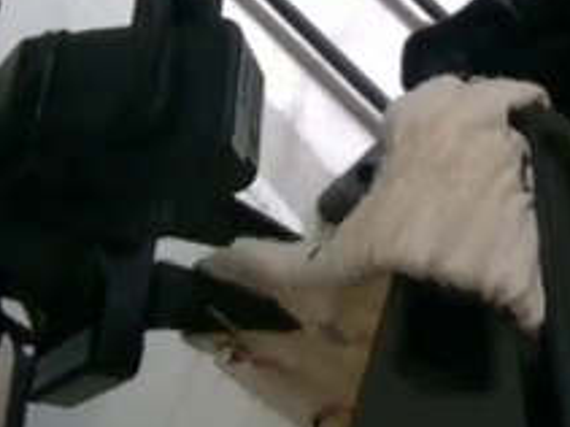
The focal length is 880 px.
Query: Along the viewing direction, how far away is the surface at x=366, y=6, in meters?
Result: 1.019 meters
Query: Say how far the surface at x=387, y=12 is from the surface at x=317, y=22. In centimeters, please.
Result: 9.0 centimeters
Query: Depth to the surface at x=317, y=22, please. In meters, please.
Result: 0.999 meters
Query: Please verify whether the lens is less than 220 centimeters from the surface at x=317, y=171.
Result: yes
